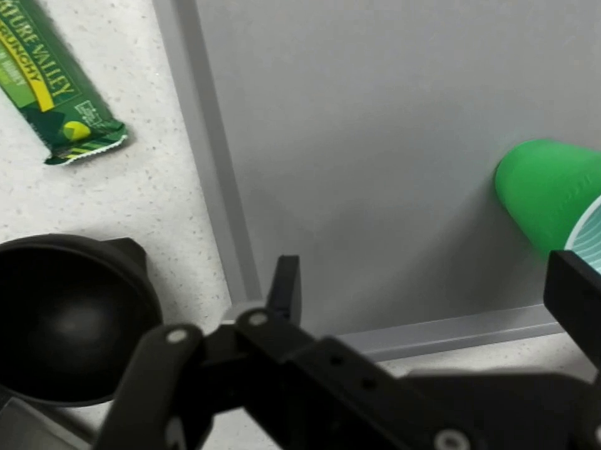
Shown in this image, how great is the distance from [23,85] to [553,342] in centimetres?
43.2

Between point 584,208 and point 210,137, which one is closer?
point 584,208

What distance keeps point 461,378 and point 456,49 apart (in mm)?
249

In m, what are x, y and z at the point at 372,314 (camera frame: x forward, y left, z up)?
(0.364, -0.058, -0.072)

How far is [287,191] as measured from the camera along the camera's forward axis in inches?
12.62

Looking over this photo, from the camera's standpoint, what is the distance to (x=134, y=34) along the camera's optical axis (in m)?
0.281

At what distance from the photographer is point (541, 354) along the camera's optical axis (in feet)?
1.278

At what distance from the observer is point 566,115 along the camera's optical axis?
0.986ft

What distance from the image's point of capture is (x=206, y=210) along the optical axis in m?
0.328

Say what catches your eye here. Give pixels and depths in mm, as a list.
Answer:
- green-wrapped snack bar (27, 75): 268 mm
- black bowl (58, 324): 346 mm
- cup (533, 182): 262 mm

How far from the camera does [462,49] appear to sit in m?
0.283

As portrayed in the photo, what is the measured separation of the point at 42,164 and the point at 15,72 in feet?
0.213

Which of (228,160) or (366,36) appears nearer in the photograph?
(366,36)

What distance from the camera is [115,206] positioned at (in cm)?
32.5

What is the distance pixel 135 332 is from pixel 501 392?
305mm

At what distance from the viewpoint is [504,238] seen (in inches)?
13.31

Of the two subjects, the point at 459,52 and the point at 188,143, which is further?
the point at 188,143

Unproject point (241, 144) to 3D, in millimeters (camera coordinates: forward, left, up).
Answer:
(306, 38, 53)
